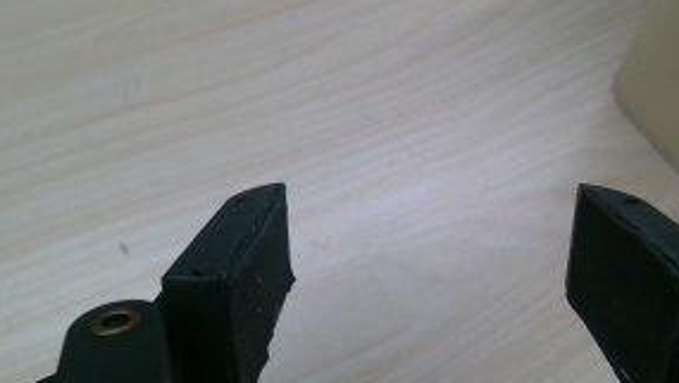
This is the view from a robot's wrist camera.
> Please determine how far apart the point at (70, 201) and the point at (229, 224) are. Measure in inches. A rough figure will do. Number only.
6
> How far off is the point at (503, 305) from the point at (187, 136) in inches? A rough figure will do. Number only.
6
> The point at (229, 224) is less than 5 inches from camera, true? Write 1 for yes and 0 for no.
1
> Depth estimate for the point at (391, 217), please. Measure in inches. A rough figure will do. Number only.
8
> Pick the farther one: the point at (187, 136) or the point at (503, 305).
point at (187, 136)
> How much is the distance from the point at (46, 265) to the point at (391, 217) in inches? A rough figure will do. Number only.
5
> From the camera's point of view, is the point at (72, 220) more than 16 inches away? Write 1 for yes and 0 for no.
0
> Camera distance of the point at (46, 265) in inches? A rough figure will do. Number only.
8
